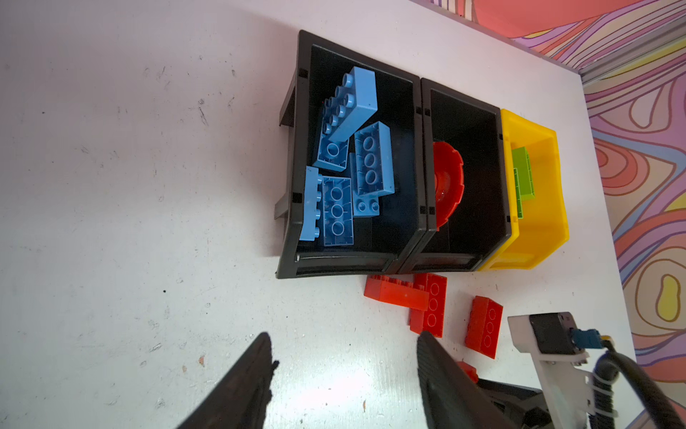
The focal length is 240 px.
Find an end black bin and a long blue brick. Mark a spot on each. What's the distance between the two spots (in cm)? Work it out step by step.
End black bin: pixel (389, 234), depth ≈ 24.7 cm
Long blue brick: pixel (375, 182), depth ≈ 23.1 cm
Difference across the image ≈ 5.1 cm
Depth difference = 24.7 − 23.1 = 1.6 cm
Total distance = √(difference across the image² + depth difference²) = √(5.1² + 1.6²) = 5.3 cm
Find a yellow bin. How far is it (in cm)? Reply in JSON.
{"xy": [539, 231], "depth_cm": 34.6}
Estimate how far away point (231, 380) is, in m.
0.069
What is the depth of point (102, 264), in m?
0.179
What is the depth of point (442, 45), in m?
0.380
